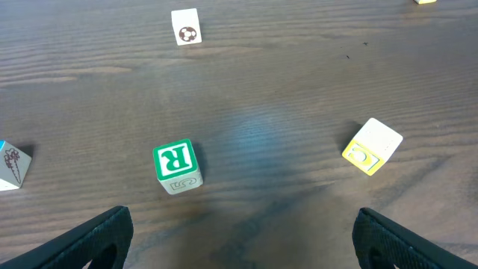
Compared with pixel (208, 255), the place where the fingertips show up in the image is higher.
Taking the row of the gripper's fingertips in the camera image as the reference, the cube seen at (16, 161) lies above it.
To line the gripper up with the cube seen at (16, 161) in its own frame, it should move 0.190 m to the left and 0.037 m down.
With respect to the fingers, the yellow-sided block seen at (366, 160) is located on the right.
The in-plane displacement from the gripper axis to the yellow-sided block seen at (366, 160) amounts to 0.104 m to the right and 0.034 m down.
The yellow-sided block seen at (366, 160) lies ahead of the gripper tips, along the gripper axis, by 0.098 m.
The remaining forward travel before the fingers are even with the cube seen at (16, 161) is 0.101 m.
